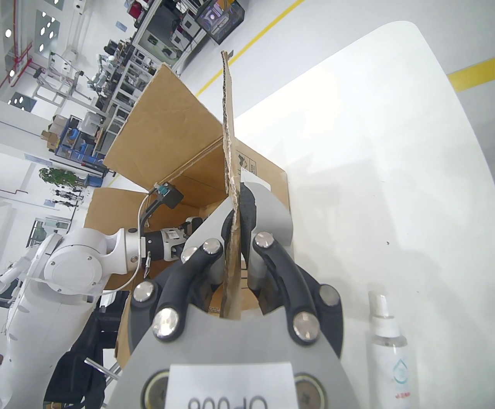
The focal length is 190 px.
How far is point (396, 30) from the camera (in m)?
0.282
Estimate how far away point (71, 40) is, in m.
4.176
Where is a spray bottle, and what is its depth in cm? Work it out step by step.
Position in the image: (390, 348)
Opposite edges: (369, 350), (407, 349)
Size in pixels = √((407 - 369)² + (350 - 349)²) = 38 px
Actual size ≈ 4.2 cm
Depth = focal length · actual size / size in pixels = 190 · 4.2 / 38 = 21.0 cm
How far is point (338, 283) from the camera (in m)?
0.262
